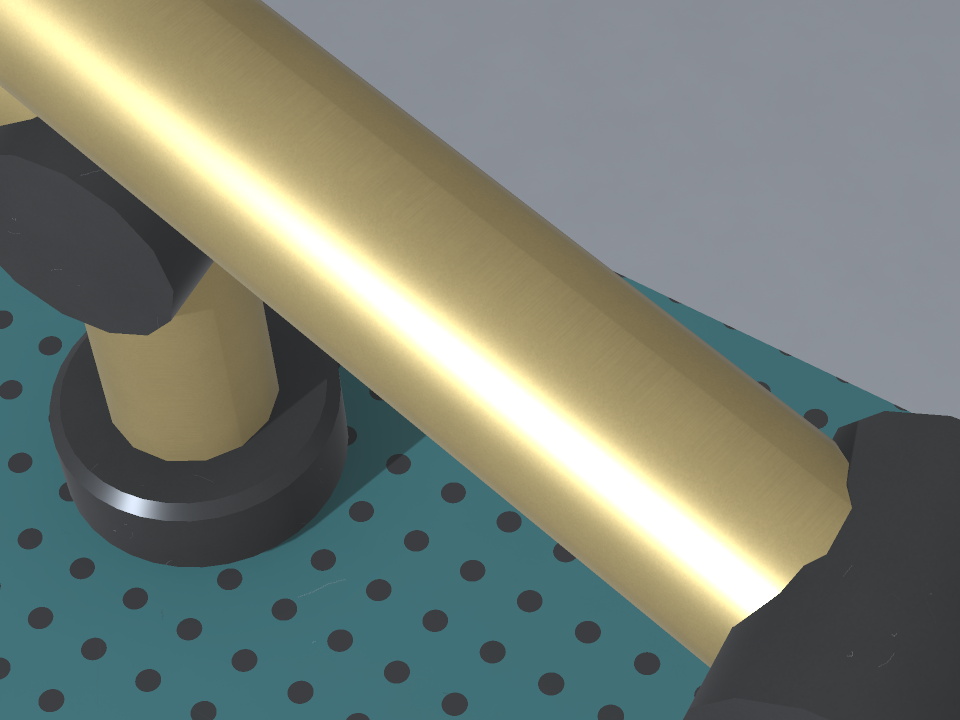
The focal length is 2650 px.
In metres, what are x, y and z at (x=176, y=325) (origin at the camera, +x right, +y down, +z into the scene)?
(-0.088, -0.010, 0.768)

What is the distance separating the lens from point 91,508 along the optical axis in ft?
2.737

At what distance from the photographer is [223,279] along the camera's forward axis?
76.6cm

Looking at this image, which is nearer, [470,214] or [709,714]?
[709,714]

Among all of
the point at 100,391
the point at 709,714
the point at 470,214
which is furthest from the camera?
the point at 100,391

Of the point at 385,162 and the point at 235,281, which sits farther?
the point at 235,281

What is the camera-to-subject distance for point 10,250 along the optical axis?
2.437 ft

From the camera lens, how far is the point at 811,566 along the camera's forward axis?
1.770 ft

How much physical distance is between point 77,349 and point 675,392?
0.339m

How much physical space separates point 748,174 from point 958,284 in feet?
0.553

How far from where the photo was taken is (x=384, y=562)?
0.840m

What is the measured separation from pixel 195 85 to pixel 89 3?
3.4 centimetres

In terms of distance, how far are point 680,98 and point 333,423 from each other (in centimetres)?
109.0

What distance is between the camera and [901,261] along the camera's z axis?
1.793 metres

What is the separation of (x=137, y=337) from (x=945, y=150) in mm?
1164

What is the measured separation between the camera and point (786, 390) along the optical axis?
872 mm

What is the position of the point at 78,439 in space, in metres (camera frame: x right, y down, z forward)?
(-0.126, 0.025, 0.831)

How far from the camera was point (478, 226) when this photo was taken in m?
0.578

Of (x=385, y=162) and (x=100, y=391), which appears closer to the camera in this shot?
(x=385, y=162)

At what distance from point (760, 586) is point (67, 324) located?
0.415m

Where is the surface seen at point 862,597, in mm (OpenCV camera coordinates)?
(76, 47, 528)

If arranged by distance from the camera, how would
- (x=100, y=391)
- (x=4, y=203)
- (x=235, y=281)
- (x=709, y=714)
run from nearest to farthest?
(x=709, y=714), (x=4, y=203), (x=235, y=281), (x=100, y=391)

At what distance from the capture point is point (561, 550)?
840 mm
